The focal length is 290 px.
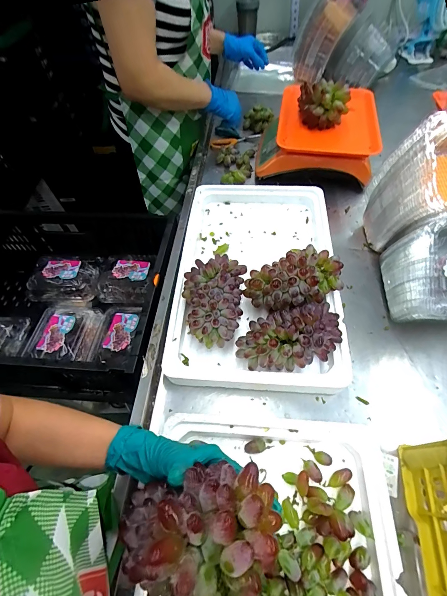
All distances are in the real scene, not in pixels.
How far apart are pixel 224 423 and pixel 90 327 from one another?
1.563 ft

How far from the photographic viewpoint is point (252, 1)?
1177 millimetres

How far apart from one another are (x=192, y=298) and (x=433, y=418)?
437 millimetres

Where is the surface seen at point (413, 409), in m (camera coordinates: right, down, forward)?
(0.311, 0.183, 0.472)

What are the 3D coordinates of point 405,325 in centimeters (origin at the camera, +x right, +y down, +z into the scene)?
(35.0, 5.3, 55.4)

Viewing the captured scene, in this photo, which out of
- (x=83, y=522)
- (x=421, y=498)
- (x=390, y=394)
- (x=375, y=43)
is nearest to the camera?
(x=83, y=522)

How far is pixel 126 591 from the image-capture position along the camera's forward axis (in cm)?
37.0

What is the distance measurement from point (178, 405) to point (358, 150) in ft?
2.27

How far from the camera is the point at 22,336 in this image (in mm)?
754

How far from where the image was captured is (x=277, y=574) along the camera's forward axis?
34.8 centimetres

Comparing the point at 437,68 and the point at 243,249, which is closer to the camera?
the point at 243,249

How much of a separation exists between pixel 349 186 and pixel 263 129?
35.5cm

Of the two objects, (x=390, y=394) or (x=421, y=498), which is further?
(x=390, y=394)

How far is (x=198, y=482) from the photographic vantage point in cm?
25.8

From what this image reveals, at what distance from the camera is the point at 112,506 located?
1.292 ft

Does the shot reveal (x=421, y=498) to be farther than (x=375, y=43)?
No

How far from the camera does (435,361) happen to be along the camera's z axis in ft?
1.69

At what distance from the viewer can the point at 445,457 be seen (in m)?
0.35

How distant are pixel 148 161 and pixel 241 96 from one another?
0.44 metres

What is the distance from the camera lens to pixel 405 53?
1.22 metres

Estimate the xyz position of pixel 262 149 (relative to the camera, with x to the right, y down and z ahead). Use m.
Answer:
(0.111, -0.423, 0.821)

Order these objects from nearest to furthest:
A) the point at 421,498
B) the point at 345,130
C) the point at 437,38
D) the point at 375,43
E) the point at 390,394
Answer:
the point at 421,498, the point at 390,394, the point at 345,130, the point at 375,43, the point at 437,38

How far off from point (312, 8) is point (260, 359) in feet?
3.80
